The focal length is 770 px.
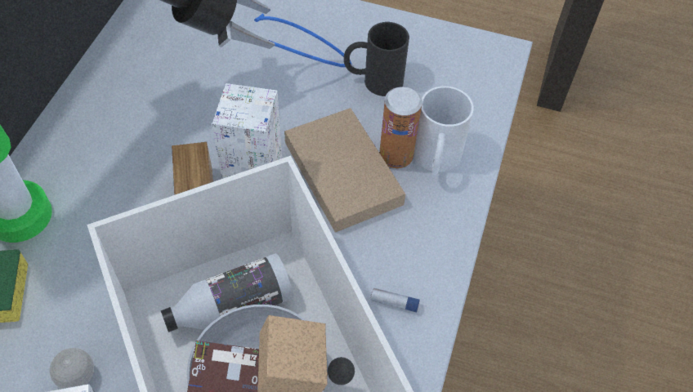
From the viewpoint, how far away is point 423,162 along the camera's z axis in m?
1.174

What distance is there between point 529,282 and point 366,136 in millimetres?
902

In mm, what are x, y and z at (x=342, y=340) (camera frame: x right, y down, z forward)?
(-5, 191, 1014)

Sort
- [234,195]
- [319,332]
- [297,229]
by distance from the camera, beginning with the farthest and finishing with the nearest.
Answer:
1. [297,229]
2. [234,195]
3. [319,332]

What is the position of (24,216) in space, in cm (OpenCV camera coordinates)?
(-44.9, 2.9, 107.1)

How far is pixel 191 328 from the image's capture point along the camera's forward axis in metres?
1.017

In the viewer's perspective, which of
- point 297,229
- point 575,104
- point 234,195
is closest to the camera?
point 234,195

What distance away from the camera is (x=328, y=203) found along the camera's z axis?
1.102 m

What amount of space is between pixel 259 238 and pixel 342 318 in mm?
182

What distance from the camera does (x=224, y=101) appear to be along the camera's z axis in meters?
1.008

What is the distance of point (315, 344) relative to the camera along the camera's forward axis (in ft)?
2.854

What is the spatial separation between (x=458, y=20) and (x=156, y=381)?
1771mm

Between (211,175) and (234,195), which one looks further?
(211,175)

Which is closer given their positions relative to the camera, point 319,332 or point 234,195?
point 319,332

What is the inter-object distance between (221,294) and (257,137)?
207 millimetres

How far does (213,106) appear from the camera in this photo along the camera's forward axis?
4.070 ft

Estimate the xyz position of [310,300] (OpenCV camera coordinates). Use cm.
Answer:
(-4.8, 14.2, 104.6)

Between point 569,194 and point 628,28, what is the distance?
2.334 ft

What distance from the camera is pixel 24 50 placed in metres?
1.136

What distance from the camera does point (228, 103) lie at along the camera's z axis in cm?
100.7

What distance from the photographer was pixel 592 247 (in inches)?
77.69

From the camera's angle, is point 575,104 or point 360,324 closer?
point 360,324

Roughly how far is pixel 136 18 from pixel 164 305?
1.876 feet
